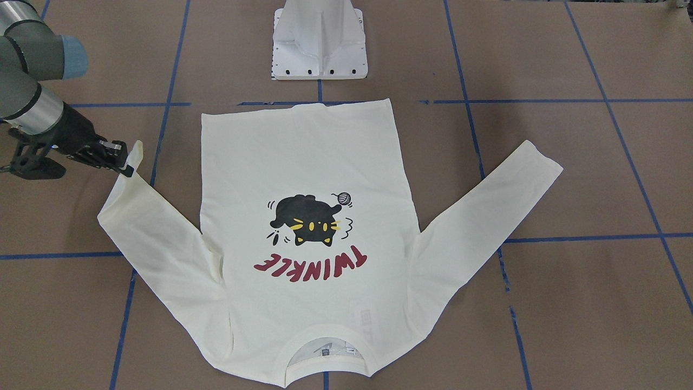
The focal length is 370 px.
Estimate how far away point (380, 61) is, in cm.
106.9
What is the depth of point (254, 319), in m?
0.759
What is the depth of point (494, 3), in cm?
119.3
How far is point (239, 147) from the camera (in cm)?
93.0
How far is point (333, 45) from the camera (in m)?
1.033
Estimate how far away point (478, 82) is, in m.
1.064
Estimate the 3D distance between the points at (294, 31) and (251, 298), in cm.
71.1
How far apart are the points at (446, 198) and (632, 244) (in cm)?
44.3
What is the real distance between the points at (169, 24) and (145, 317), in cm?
82.0
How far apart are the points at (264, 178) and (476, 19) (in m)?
0.830
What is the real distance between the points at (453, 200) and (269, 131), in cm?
48.9
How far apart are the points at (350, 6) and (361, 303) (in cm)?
74.2
